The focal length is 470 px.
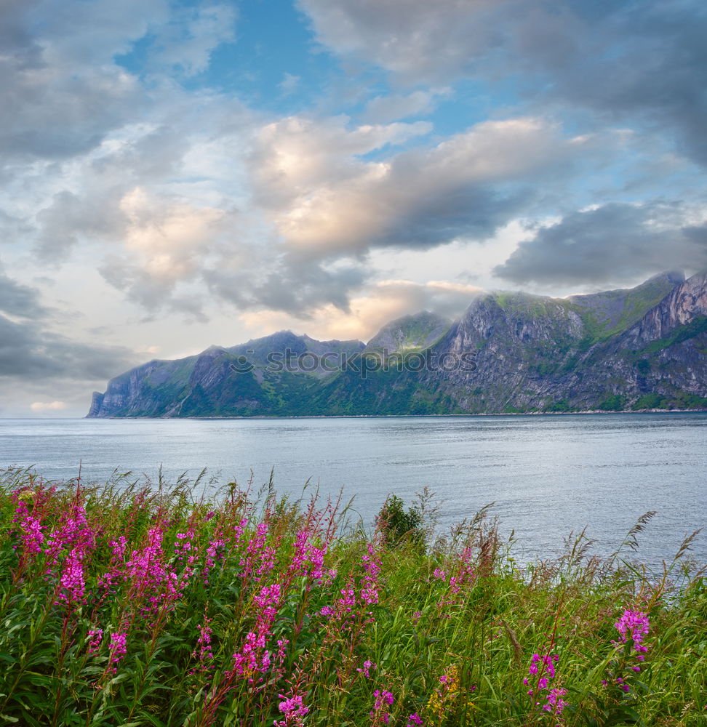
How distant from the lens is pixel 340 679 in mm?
3707

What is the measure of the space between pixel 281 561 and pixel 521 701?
3.90 m

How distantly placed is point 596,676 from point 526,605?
270 centimetres

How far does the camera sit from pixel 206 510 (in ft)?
31.2

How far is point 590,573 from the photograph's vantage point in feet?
30.4

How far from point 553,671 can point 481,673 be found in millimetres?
2101

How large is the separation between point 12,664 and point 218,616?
219 cm

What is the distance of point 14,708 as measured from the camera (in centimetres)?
403

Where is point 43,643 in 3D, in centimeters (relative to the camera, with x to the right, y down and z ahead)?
(-300, 271, 455)

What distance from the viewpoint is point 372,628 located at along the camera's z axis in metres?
6.55

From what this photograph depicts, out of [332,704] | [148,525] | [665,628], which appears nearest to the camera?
[332,704]

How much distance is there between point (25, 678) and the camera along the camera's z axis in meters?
4.08

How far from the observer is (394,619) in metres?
7.10

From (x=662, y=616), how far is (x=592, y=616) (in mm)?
1624

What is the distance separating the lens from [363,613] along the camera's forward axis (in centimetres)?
467

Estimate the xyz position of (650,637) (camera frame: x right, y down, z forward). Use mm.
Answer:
(4141, 3816, 6570)

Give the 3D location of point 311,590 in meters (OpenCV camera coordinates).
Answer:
(-0.52, 2.82, 5.85)

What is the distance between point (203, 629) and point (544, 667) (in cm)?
282

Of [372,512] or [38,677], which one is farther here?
[372,512]

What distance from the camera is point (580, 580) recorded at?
8953 mm

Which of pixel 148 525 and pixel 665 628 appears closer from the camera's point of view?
pixel 665 628

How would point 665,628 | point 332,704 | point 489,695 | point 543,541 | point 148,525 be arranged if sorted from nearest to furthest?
point 332,704 < point 489,695 < point 665,628 < point 148,525 < point 543,541

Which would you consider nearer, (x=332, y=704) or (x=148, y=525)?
(x=332, y=704)
